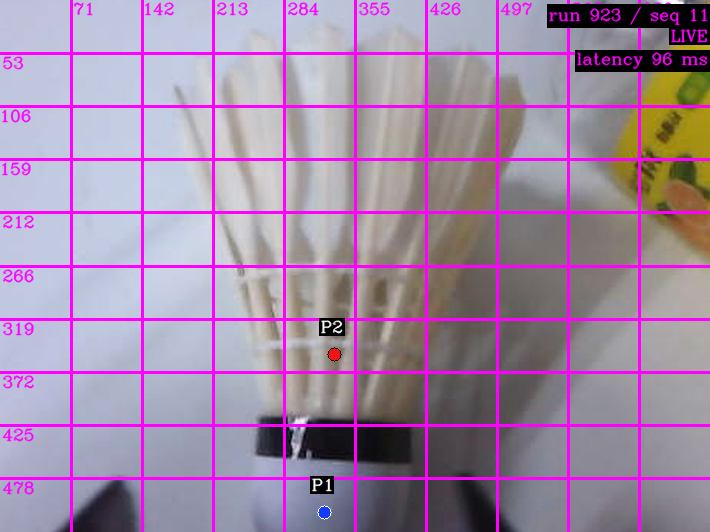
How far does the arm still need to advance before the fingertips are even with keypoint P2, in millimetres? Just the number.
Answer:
23
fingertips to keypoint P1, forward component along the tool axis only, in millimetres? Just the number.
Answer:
6
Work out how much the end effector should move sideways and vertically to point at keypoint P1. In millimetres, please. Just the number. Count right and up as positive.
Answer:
2, -15
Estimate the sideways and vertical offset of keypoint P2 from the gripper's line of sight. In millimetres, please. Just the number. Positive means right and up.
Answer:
3, 2
